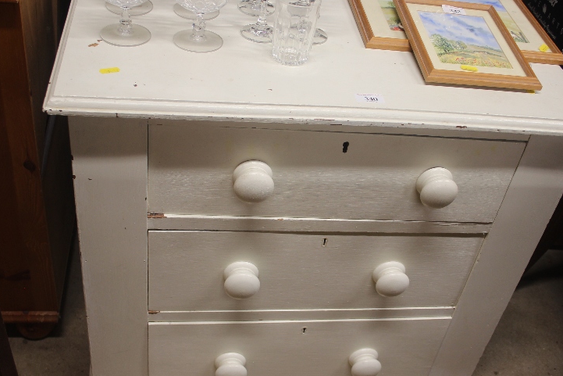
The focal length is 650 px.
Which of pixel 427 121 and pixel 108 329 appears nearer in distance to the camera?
pixel 427 121

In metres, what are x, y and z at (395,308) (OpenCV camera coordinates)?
(0.20, 0.21, 1.14)

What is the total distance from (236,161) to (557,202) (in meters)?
0.51

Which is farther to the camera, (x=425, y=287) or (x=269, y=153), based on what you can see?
(x=425, y=287)

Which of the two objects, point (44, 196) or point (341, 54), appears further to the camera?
point (44, 196)

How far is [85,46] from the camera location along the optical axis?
3.02 feet

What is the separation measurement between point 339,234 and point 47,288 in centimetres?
62

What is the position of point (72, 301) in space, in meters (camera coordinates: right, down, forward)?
(-0.47, 0.25, 1.49)

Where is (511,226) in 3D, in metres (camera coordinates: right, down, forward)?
(0.37, 0.06, 1.04)

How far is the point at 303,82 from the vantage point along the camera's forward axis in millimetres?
908

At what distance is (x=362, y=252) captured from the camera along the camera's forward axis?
1054mm

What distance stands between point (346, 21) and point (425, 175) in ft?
1.02

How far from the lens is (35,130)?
1.11 meters

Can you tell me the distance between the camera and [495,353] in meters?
1.47

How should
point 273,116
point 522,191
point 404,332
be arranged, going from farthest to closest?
point 404,332, point 522,191, point 273,116

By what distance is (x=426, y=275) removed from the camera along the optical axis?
1098 mm

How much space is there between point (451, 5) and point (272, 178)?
46 centimetres

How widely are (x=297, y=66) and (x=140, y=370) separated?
0.61 m

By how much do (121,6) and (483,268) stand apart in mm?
711

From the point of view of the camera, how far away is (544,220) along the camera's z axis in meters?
1.03

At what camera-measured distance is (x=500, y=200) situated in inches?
39.5

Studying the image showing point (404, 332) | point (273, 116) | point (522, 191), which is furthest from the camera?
point (404, 332)

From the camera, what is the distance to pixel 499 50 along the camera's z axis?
1.01 metres
